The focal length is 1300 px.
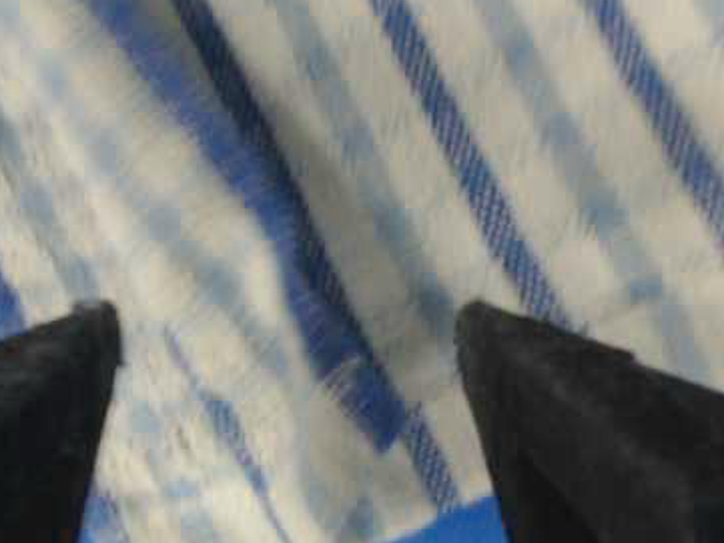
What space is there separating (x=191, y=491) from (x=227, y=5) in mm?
76

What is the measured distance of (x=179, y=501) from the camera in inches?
8.02

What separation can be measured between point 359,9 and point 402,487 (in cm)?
7.5

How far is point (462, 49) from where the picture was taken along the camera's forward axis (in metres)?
0.197

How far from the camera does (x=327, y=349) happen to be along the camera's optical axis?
19.5 cm

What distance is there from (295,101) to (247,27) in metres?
0.014

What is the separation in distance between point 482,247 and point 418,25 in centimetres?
3.5

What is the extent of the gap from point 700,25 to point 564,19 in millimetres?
19

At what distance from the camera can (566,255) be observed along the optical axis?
0.195m

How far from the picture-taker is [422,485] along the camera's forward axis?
20.5cm

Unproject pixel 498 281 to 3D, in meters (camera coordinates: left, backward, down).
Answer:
(-0.020, -0.197, 0.002)

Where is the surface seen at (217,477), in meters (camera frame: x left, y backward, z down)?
(0.022, -0.200, 0.032)

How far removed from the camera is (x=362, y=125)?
200 mm

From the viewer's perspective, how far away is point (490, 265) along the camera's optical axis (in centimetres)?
19.7

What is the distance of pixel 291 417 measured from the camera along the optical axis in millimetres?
194

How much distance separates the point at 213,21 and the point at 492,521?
9.0 cm

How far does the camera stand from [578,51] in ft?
0.637

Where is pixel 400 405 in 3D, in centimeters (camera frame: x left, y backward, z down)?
(-0.6, -20.4, 2.1)
